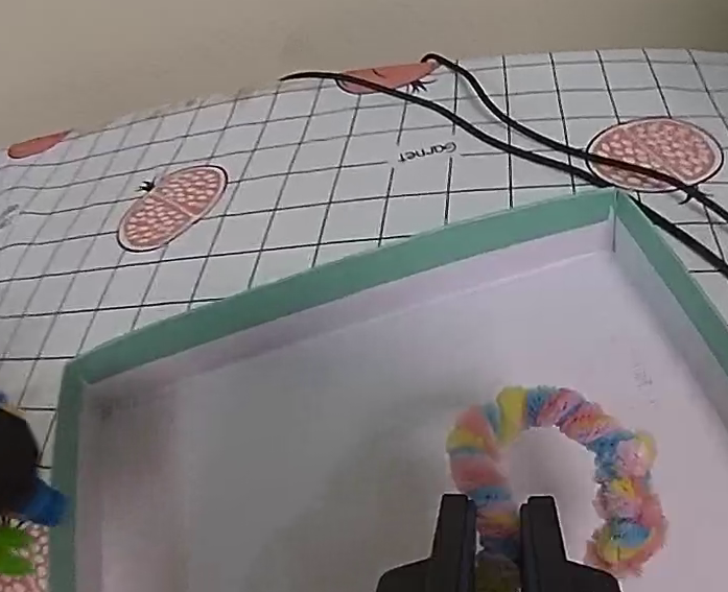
Depth comparison of point (47, 16) and point (568, 508): the farther is point (47, 16).
Along the camera's viewing axis, point (92, 283) is 323 mm out.
From point (69, 139) to point (22, 161) it is 43 mm.
